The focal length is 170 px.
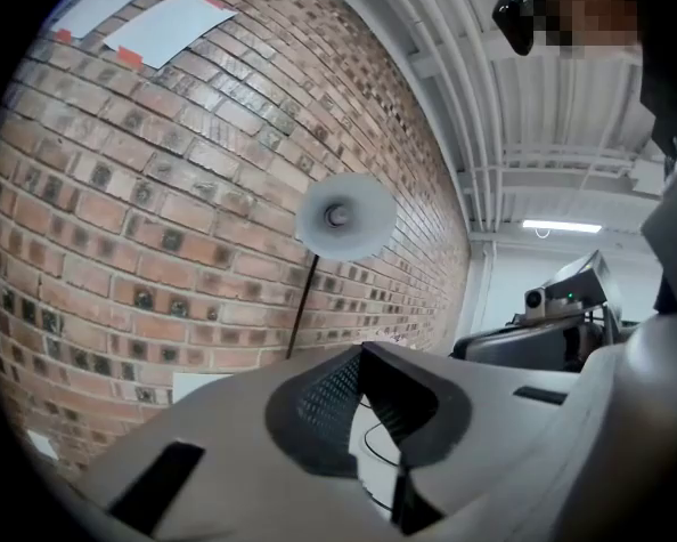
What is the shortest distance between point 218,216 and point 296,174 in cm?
22.3

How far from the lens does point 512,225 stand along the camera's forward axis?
86.97 inches

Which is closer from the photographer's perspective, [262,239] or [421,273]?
[262,239]

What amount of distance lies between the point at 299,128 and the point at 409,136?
736mm

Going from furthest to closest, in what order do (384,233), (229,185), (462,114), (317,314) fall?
(462,114) > (317,314) > (229,185) > (384,233)

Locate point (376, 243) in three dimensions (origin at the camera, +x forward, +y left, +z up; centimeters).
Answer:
(26.4, -6.0, 4.3)

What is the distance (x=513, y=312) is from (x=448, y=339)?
1475 mm

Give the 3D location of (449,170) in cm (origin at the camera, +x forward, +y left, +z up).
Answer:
(132.0, -108.2, 98.8)

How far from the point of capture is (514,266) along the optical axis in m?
2.335

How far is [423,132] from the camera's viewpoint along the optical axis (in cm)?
86.7

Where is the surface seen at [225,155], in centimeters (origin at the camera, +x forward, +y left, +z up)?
(29.4, 25.1, 24.0)

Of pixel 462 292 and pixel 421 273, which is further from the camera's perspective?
pixel 462 292

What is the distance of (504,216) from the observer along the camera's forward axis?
227.7 cm

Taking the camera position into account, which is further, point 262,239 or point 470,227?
point 470,227

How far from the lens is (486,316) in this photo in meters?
2.557

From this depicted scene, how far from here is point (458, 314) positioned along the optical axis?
275.2 centimetres

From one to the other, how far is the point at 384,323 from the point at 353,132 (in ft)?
2.805

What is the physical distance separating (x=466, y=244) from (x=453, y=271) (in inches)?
44.06

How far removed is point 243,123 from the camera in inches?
11.56

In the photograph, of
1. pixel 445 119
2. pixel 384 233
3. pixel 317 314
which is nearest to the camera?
pixel 384 233

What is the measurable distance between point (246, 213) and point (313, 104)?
1.276 feet

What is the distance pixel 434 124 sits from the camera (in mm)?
988

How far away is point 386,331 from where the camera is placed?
0.874 m
